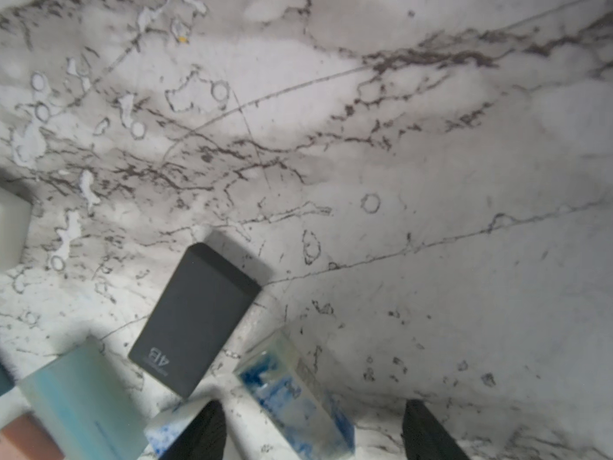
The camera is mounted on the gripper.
- From the wrist camera's point of view, how high or low is the pink eraser at (22, 455) relative to the gripper's aim in millimetres? Digits only. Count up as positive.
= -30
